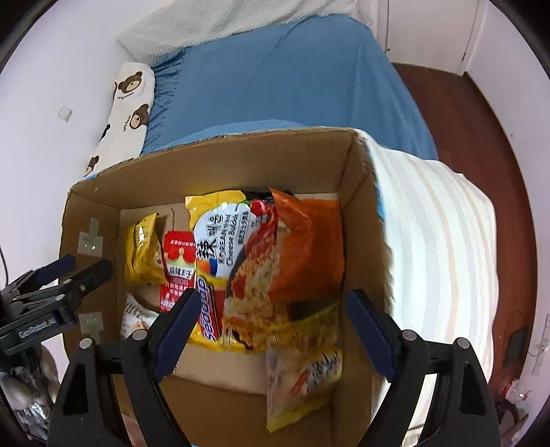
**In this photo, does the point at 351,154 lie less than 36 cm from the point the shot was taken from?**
yes

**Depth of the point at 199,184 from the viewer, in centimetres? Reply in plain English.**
The distance from the camera to the point at 199,184 is 21.2 cm.

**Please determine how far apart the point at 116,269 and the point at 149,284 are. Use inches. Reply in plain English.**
distance from the point at 116,269 to the point at 149,284 is roughly 3.6 in

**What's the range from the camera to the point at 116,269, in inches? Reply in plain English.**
The range from the camera to the point at 116,269 is 10.8 in.

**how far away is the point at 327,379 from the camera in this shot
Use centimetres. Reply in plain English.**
In this image, the depth of the point at 327,379 is roughly 16.3 cm.

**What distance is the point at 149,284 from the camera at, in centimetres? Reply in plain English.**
The point at 149,284 appears at a camera distance of 25.3 cm.

